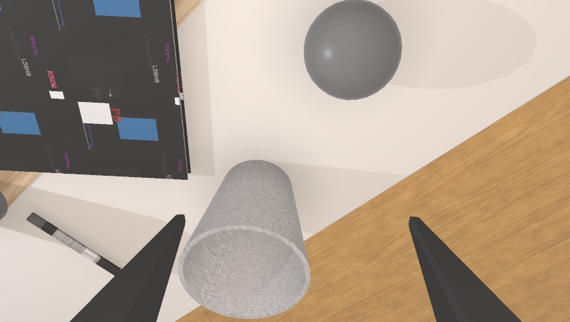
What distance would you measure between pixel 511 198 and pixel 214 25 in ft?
3.84

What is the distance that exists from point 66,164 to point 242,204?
15.3 centimetres

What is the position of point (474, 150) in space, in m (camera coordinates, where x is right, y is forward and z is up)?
(0.527, 1.068, 0.029)

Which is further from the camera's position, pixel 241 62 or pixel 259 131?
pixel 259 131

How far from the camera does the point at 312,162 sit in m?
0.30

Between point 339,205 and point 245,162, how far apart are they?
3.42 inches

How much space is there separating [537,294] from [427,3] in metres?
1.49

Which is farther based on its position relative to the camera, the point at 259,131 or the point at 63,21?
the point at 259,131

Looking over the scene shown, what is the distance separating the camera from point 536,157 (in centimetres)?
107.3

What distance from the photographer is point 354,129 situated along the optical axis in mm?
283

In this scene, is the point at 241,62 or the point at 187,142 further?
the point at 187,142

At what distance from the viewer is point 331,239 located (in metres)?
1.25

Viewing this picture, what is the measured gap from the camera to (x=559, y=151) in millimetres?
1062

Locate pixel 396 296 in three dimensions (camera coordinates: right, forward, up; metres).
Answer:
(0.399, 1.381, -0.489)

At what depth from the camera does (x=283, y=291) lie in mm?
257

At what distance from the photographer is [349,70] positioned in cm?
20.3

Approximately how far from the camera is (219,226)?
0.708 feet
